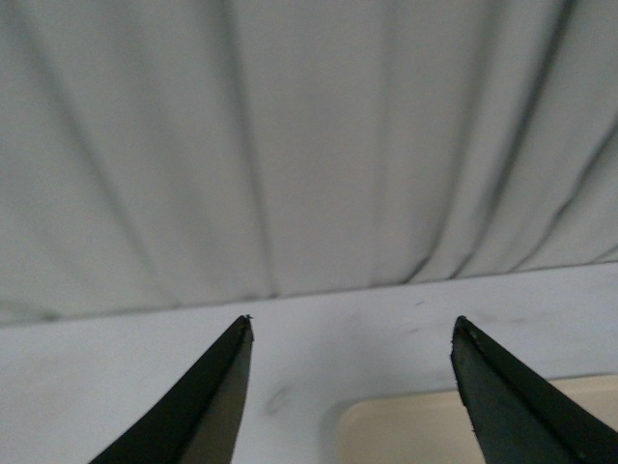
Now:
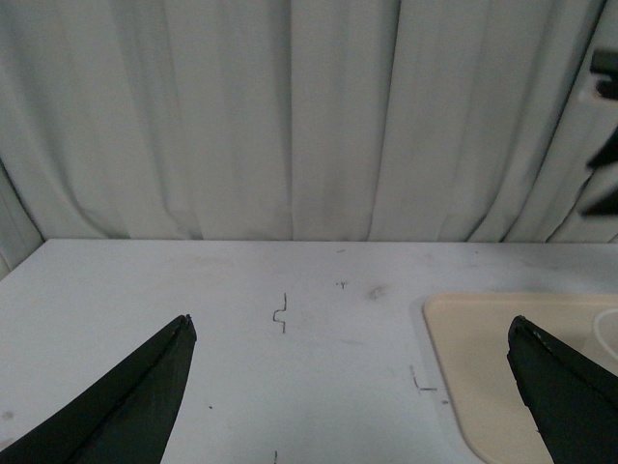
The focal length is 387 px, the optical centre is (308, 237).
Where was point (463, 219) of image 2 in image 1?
[399, 264]
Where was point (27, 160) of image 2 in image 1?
out of view
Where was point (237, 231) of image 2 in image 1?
[96, 308]
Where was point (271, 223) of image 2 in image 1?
[139, 296]
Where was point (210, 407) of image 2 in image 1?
out of view
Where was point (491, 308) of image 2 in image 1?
[432, 415]
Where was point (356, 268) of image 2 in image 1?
[255, 353]
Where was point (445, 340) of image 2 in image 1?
out of view
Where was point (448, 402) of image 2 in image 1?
out of view
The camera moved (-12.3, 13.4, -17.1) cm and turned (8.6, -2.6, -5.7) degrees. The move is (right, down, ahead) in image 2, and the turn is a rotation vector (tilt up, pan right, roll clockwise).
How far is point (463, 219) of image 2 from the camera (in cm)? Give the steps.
In image 1: (399, 264)
Lens distortion: small
Corrected for the turn = (399, 264) rotated by (-8.6, 2.6, 5.7) degrees = (414, 334)
Parallax in y = 334 - 219 = 115 px
Pixels from centre = 334 - 237 = 97 px
Depth = (focal length * move down - pixels from centre * move ahead) / parallax = (387 * 13.4 - 97 * (-17.1)) / 115 = (5185.8 - (-1658.7)) / 115 = 6844.5 / 115 = 59.5 cm
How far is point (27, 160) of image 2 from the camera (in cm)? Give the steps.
In image 1: out of view, so can't triangulate
Estimated depth: about 53.5 cm
